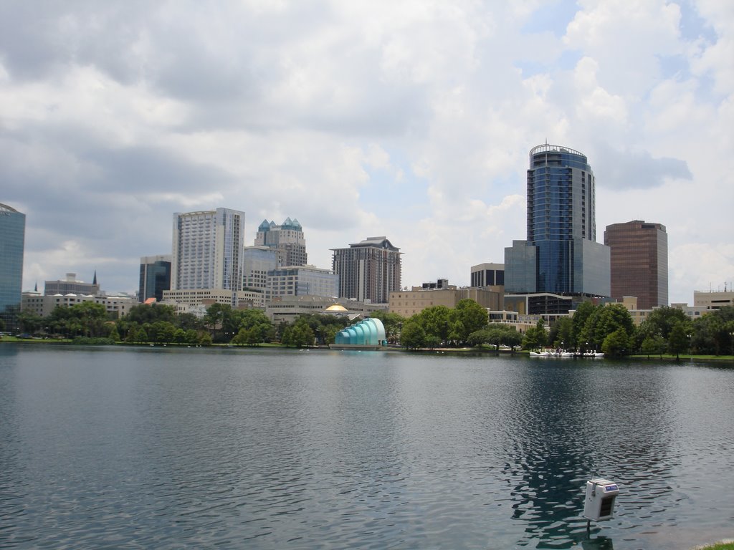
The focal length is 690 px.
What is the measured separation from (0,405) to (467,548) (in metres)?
49.5

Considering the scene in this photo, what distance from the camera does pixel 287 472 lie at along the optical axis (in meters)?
35.7

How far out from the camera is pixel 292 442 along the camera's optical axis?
43.8 metres

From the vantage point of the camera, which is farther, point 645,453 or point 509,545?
point 645,453

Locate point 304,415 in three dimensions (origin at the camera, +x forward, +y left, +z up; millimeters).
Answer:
(56219, 5145, -11553)

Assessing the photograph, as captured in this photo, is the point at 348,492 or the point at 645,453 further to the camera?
the point at 645,453

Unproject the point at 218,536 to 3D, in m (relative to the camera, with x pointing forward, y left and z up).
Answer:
(25.67, 5.54, -9.79)

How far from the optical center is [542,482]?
34.4m

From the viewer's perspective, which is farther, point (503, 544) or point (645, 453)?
point (645, 453)

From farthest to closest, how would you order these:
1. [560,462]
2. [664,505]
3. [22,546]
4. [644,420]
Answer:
[644,420]
[560,462]
[664,505]
[22,546]

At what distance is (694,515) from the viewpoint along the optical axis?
28953 millimetres

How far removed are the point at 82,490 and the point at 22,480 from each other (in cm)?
401

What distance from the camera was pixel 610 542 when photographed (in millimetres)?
25703

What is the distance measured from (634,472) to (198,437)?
87.9 ft

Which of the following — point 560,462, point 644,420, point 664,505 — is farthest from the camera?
point 644,420

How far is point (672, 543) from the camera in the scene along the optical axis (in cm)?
2536

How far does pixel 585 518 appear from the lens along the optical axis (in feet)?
91.5

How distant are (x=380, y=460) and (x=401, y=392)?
37.6 m

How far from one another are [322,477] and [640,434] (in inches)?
1009

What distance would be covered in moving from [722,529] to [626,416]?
3136cm

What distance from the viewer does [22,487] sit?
32.1m

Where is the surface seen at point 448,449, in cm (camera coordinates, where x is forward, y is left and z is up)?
(4234, -503, -1078)

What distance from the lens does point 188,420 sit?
52219mm
